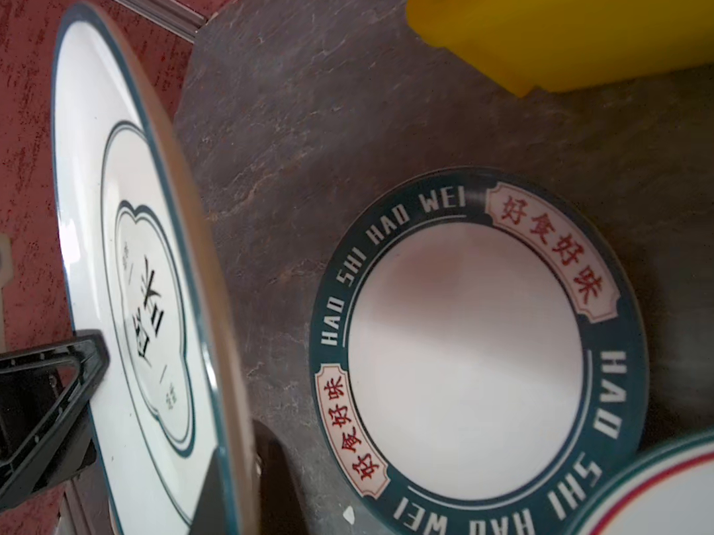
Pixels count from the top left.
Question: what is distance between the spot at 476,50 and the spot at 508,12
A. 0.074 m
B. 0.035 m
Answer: B

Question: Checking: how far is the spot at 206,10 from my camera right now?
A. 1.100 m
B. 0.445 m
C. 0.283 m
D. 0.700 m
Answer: D

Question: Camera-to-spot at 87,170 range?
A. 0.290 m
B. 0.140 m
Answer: B

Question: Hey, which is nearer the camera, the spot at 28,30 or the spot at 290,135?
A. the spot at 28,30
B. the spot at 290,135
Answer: B

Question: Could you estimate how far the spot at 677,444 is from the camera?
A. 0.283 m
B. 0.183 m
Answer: B

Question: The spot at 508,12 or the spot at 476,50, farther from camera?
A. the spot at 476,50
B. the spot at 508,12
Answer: A

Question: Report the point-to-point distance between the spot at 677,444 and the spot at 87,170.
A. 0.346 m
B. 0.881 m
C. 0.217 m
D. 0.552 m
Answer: C

